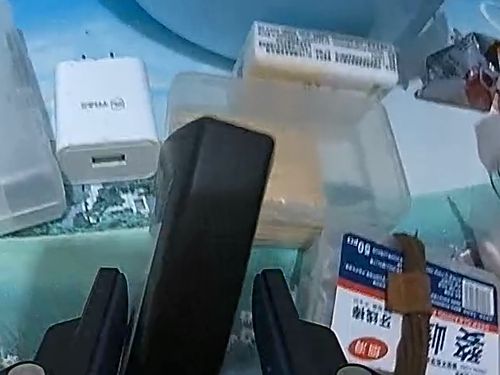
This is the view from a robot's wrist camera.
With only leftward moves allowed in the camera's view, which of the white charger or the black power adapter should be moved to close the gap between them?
The black power adapter
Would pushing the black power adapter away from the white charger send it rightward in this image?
Yes
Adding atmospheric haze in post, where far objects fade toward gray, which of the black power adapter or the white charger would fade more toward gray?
The white charger
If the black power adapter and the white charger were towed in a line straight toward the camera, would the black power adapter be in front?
Yes
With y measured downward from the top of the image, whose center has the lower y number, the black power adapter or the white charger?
The white charger
